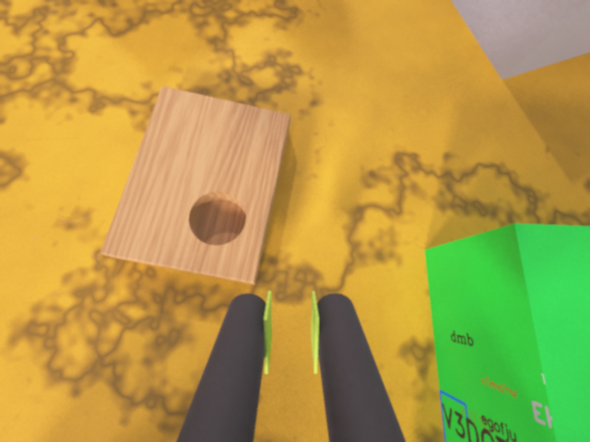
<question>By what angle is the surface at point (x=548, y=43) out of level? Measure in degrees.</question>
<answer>90 deg.</answer>
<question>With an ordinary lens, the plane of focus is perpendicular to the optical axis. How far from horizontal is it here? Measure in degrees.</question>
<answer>16 deg.</answer>
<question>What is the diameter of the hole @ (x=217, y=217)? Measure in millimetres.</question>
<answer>24mm.</answer>
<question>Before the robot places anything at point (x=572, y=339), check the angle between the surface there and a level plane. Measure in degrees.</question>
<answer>0 deg.</answer>
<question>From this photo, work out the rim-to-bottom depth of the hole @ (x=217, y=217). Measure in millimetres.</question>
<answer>11mm.</answer>
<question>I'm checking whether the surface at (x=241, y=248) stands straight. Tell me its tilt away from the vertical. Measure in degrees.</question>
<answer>90 deg.</answer>
